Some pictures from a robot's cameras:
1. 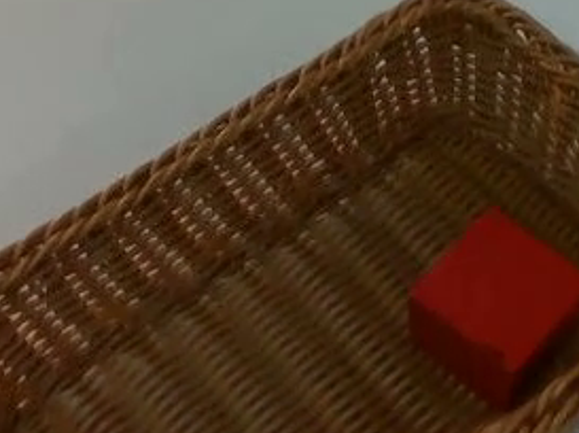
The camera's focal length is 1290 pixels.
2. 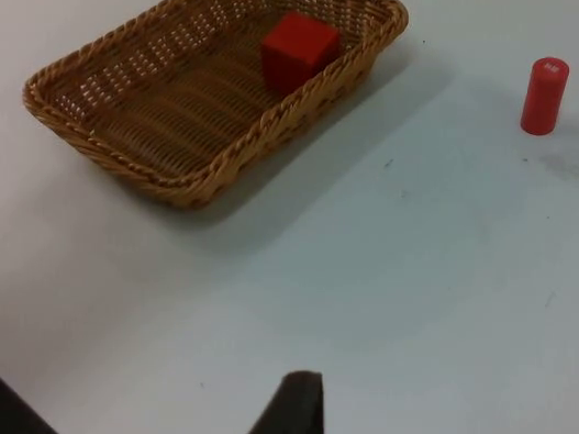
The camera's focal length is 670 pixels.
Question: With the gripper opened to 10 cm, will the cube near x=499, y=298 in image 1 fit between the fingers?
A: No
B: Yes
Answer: B

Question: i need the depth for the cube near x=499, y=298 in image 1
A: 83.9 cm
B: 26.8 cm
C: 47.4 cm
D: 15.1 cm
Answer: C

